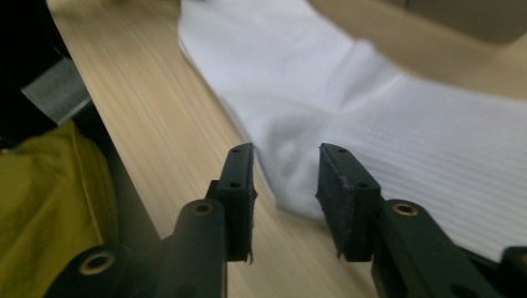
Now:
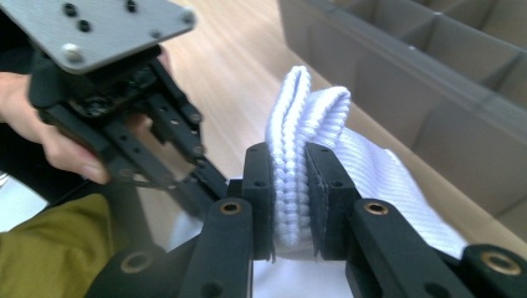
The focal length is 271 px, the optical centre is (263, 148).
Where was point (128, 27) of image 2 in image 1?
out of view
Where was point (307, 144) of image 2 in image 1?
moved
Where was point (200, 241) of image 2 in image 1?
on the gripper
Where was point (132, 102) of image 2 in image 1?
out of view
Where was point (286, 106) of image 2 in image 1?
out of view
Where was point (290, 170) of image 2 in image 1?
moved
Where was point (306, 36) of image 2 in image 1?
out of view
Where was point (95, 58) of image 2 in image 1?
out of view
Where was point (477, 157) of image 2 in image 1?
out of view
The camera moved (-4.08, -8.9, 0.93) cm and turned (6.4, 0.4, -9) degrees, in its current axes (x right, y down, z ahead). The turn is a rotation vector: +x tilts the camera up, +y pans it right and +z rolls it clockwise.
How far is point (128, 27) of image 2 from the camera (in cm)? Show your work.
In image 1: out of view, so can't triangulate
Depth: about 12.3 cm
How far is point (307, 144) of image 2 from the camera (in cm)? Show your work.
In image 1: it moved, so can't triangulate
Depth: about 10.6 cm
